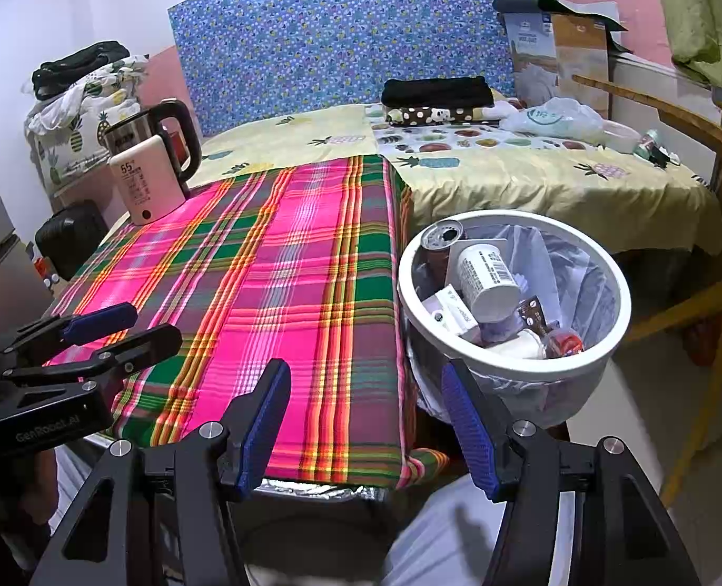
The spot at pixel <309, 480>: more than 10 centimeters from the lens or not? Yes.
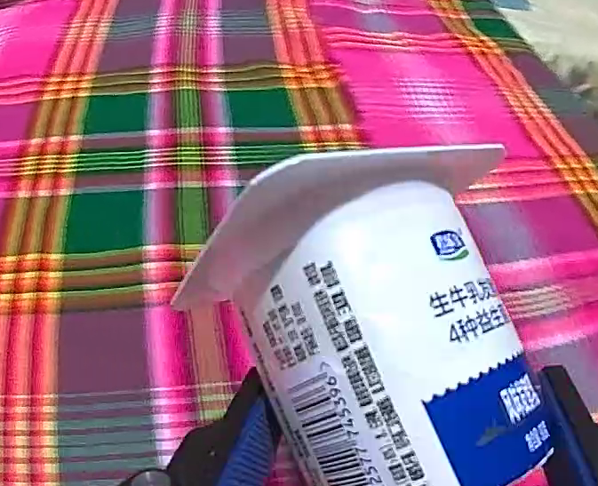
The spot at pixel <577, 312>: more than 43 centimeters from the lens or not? No.
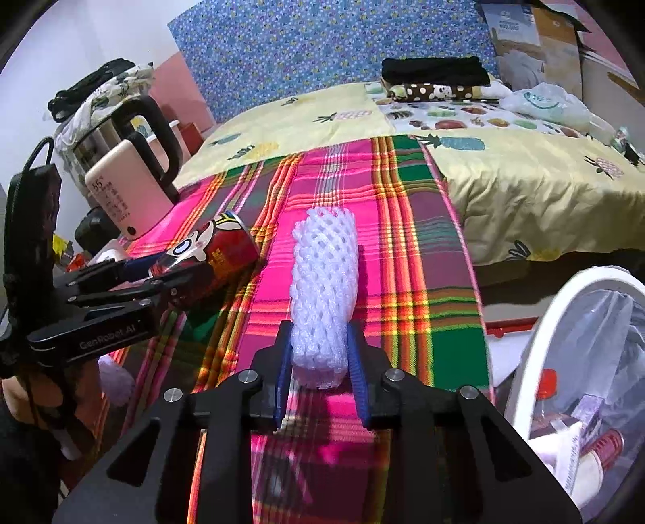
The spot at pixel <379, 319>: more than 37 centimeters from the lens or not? No.
